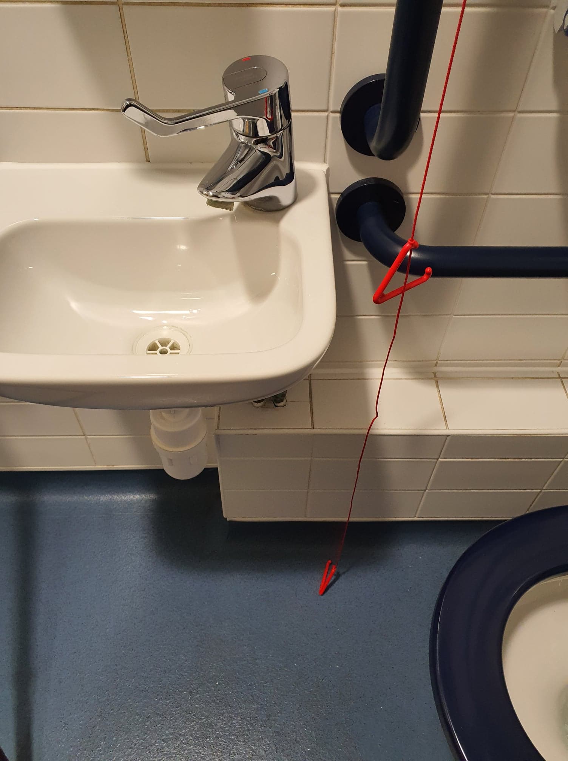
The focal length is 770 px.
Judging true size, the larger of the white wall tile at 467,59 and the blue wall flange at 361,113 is the white wall tile.
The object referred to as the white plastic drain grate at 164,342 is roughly 63 mm long.
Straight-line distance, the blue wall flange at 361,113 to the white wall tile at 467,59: 118 mm.
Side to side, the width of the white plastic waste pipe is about 66 mm.
